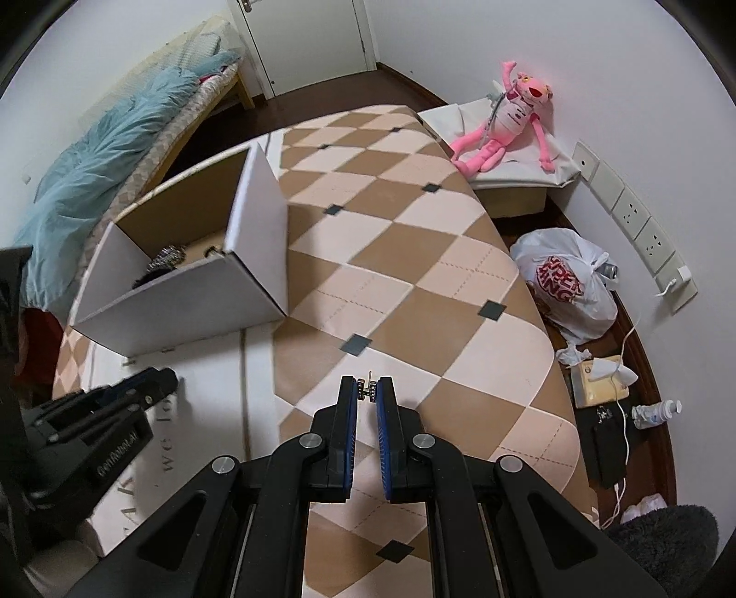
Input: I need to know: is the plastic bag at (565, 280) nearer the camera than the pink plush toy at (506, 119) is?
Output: yep
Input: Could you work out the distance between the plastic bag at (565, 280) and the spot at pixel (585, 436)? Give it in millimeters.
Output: around 340 mm
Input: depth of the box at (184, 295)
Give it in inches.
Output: around 5.4 in
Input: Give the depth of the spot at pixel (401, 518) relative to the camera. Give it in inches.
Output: around 4.5 in
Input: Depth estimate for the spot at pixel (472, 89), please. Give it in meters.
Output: around 0.763 m
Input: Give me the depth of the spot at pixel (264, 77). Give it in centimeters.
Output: around 154.1 cm
